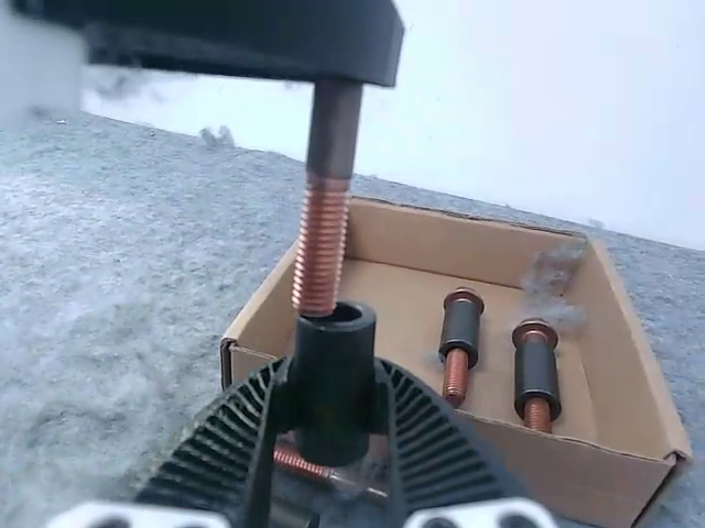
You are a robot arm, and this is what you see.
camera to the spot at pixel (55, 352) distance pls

About 8.8 inches.

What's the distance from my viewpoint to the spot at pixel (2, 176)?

About 16.1 inches.

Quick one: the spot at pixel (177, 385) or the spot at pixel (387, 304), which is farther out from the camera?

The spot at pixel (387, 304).

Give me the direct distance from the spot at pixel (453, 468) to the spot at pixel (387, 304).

About 7.8 inches.

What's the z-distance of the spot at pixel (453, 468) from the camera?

About 3.4 inches.

